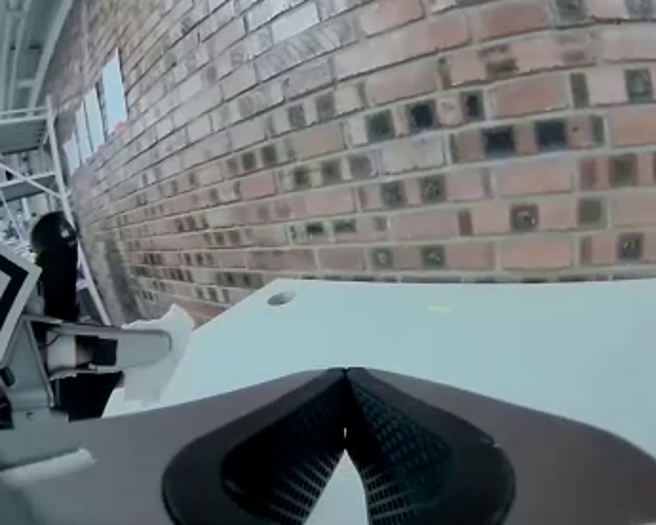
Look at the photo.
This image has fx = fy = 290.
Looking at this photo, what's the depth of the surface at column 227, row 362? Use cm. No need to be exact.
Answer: approx. 41 cm
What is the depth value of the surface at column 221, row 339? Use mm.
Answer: approx. 471 mm
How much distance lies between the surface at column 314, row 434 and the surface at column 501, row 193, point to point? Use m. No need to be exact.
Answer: approx. 0.43 m
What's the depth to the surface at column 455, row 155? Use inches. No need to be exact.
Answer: approx. 16 in
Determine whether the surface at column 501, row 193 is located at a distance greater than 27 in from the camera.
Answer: no
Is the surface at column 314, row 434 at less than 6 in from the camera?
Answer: yes
